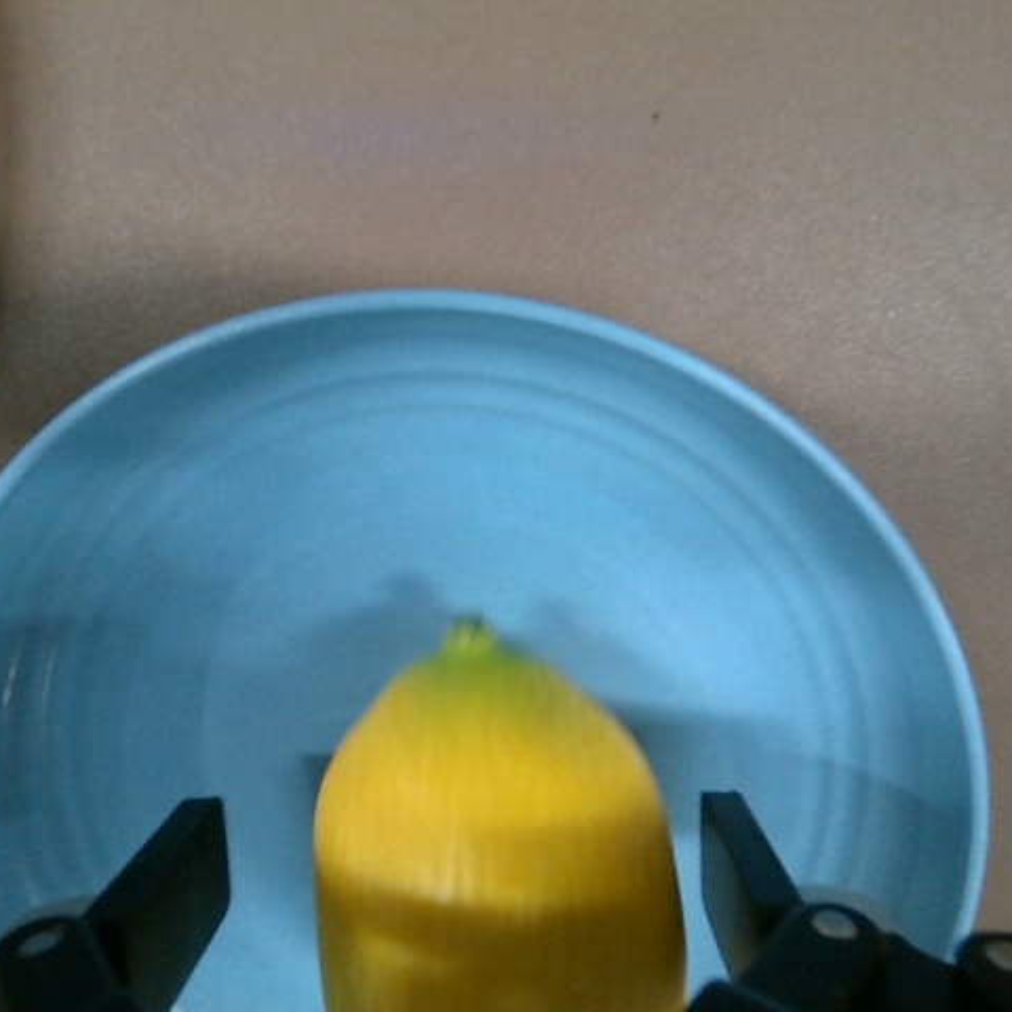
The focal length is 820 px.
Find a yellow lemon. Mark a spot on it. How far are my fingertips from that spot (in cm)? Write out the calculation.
Where the fingertips would meet: pixel (465, 806), depth ≈ 16.4 cm
Yellow lemon: pixel (490, 823), depth ≈ 11.6 cm
Ahead = object depth - fingertip depth = 11.6 - 16.4 = -4.8 cm
Right of the fingertips ≈ 0.7 cm
Down from the fingertips ≈ -1.5 cm
Straight-line distance = √(ahead² + right² + down²) = √((-4.8)² + 0.7² + (-1.5)²) = 5.1 cm
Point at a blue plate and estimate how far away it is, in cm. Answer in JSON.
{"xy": [473, 464], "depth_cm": 14.4}
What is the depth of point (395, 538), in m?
0.15
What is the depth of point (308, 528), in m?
0.15
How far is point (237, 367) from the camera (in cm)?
13.4
